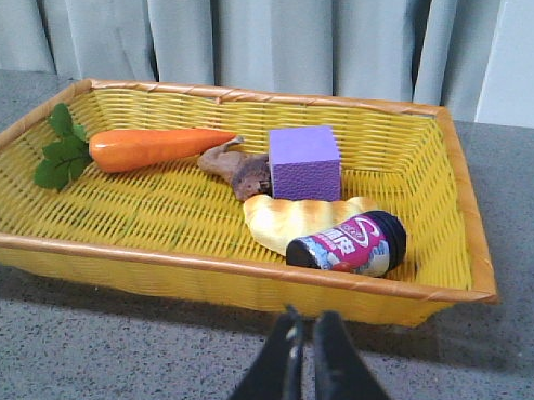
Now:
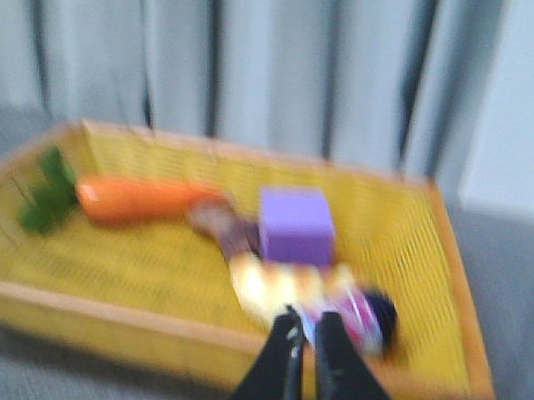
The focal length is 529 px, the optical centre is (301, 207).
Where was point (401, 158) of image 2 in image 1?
[411, 88]
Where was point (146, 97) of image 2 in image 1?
[150, 51]
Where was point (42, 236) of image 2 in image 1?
[57, 189]
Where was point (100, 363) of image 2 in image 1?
[124, 301]
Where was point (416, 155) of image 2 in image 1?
[426, 83]
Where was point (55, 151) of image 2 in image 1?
[65, 112]
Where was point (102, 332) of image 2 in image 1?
[119, 269]
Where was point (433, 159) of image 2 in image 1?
[445, 86]
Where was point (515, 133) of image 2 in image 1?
[527, 50]
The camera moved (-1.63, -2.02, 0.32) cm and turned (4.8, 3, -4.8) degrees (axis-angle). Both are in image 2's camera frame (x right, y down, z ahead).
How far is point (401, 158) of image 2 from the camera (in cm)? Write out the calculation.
Match in image 1: (411, 88)
Lens distortion: small
Corrected for the turn = (411, 88) rotated by (-4.8, -3, 4.8) degrees = (389, 143)
Shift in y = 143 - 158 = -15 px
Pixels from centre = 143 - 207 = -64 px
Depth = (focal length * move down - pixels from centre * move ahead) / shift = (529 * (-2.02) - (-64) * 0.32) / (-15) = (-1068.58 - (-20.48)) / (-15) = -1048.1 / (-15) = 69.9 cm
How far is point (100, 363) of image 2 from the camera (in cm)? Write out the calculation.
Match in image 1: (124, 301)
Lens distortion: small
Corrected for the turn = (124, 301) rotated by (-4.8, -3, 4.8) degrees = (80, 333)
Shift in y = 333 - 363 = -30 px
Pixels from centre = 333 - 207 = 126 px
Depth = (focal length * move down - pixels from centre * move ahead) / shift = (529 * (-2.02) - 126 * 0.32) / (-30) = (-1068.58 - 40.32) / (-30) = -1108.9 / (-30) = 37.0 cm
